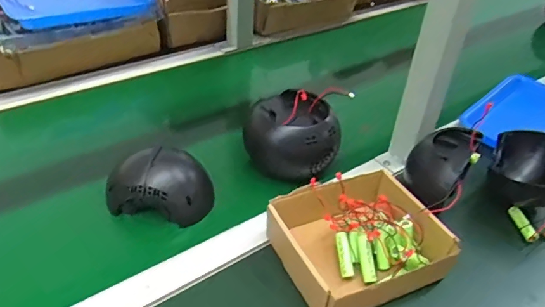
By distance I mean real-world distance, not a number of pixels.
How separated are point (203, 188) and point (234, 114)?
457 mm

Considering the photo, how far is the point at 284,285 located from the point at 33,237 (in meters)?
0.364

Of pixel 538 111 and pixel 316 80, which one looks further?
pixel 316 80

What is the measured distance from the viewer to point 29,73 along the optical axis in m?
0.763

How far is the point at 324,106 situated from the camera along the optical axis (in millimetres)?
652

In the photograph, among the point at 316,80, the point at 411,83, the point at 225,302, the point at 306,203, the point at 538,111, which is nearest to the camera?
the point at 225,302

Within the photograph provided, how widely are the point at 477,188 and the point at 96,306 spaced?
0.505 meters

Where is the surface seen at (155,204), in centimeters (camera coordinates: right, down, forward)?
(-13.7, 6.0, 54.2)

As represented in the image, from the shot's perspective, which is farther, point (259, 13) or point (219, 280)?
point (259, 13)

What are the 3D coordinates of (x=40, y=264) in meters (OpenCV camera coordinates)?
(-0.316, 0.152, 0.629)

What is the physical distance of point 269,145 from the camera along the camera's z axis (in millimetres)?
630

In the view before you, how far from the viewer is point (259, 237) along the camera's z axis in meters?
0.545

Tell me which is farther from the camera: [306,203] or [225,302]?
[306,203]

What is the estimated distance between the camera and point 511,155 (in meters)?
0.675

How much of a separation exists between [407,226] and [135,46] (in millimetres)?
609

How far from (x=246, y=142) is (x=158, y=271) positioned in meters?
0.235

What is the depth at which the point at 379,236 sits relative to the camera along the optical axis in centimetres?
50.9

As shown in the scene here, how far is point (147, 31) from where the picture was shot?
879mm

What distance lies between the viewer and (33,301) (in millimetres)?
622

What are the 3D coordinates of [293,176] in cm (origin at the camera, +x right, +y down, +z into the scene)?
(3.0, 3.2, 64.2)

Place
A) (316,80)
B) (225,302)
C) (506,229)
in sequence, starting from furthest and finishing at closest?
(316,80) > (506,229) > (225,302)

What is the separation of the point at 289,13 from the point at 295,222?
628mm

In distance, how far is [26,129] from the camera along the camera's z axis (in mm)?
949
